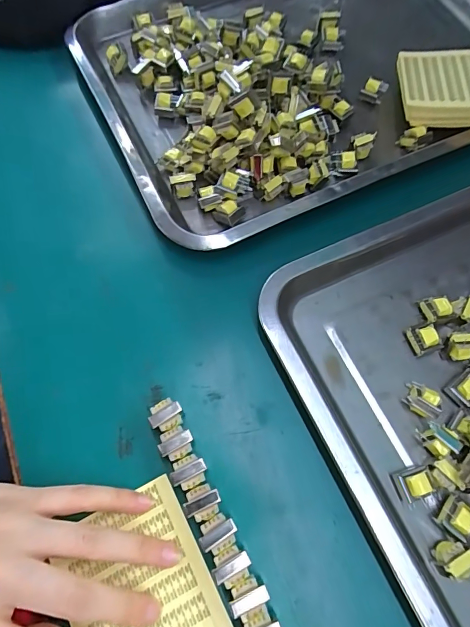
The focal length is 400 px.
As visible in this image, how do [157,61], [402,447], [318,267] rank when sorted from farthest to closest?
[157,61] > [318,267] > [402,447]

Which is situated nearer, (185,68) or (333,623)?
(333,623)

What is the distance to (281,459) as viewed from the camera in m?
0.247

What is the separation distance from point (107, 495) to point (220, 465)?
0.217 ft

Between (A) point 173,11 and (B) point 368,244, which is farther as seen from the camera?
(A) point 173,11

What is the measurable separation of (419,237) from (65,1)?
375 millimetres

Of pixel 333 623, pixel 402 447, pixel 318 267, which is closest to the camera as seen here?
pixel 333 623

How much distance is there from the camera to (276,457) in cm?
24.7

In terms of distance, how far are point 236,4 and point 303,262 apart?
324 millimetres

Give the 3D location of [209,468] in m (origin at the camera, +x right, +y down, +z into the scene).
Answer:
(-0.016, 0.095, 0.245)

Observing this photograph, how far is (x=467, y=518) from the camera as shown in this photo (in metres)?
0.221

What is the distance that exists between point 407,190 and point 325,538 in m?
0.250

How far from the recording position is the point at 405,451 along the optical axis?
250mm

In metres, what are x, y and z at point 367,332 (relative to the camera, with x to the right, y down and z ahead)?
(0.092, 0.013, 0.280)

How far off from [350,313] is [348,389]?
54mm

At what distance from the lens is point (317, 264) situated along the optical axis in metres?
0.283

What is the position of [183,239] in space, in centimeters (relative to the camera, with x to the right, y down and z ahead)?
(-3.7, -5.3, 28.5)

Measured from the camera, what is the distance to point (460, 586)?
227 millimetres

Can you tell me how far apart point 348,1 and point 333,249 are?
1.047ft

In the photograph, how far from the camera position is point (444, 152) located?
0.322 metres

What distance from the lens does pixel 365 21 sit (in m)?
0.429

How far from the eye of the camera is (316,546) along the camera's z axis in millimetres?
230

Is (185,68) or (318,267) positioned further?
(185,68)
